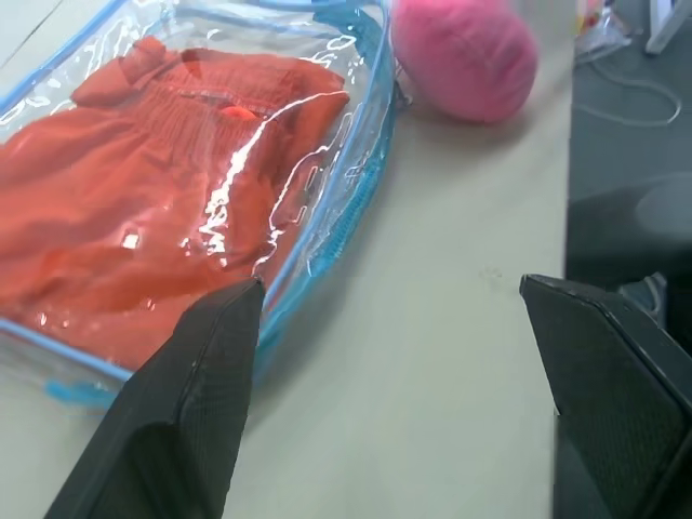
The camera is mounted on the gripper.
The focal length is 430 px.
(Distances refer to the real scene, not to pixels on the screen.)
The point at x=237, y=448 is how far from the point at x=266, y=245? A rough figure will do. 12cm
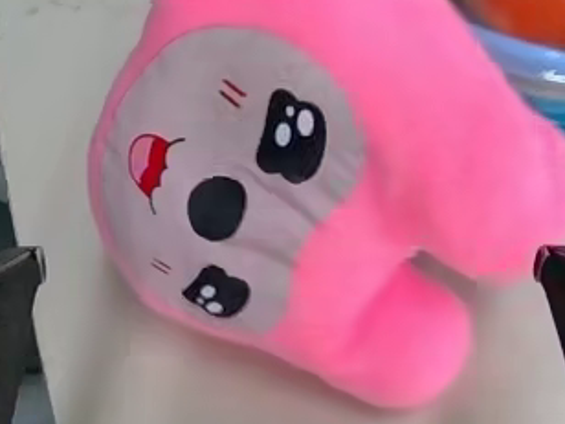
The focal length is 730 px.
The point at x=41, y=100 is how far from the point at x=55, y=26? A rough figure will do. 3cm
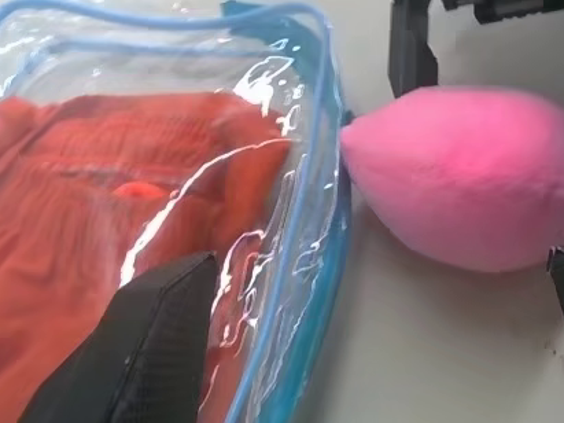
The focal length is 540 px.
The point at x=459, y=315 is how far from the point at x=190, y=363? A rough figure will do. 12cm
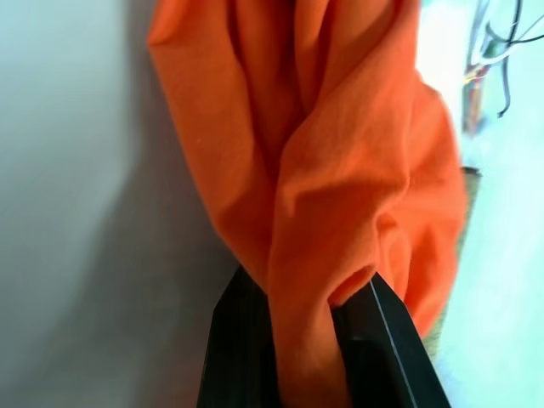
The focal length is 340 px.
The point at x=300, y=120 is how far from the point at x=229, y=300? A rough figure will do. 4cm
